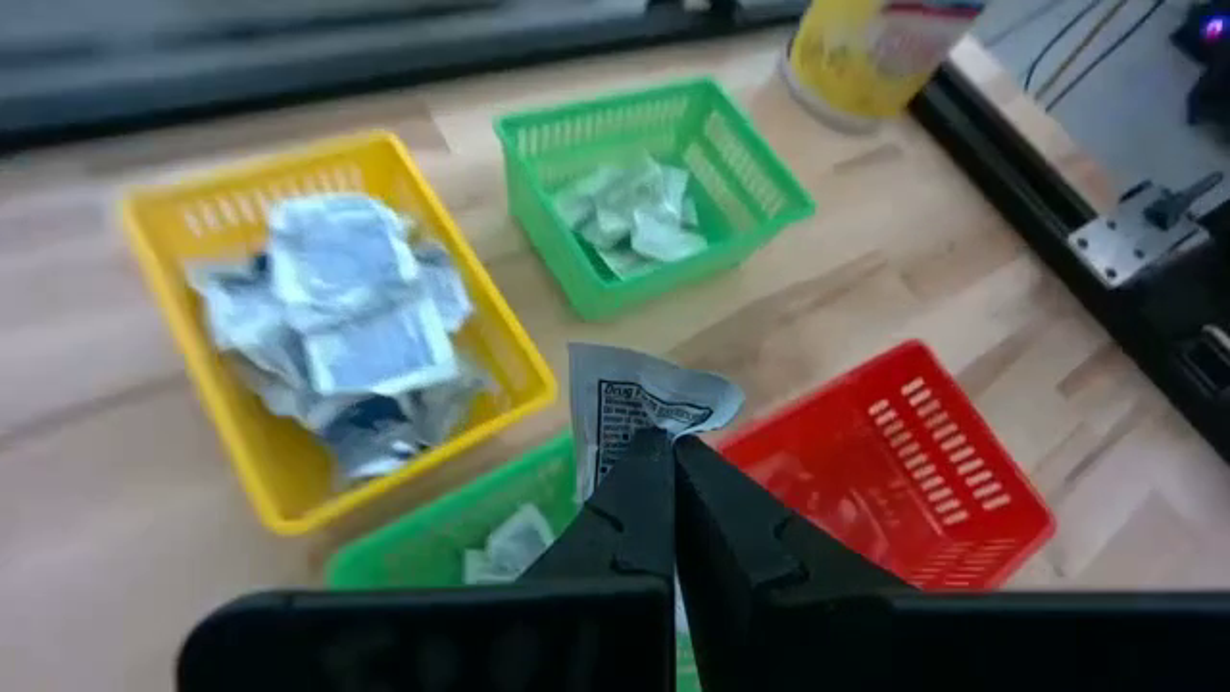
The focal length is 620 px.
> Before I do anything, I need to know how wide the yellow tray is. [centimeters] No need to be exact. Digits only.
12
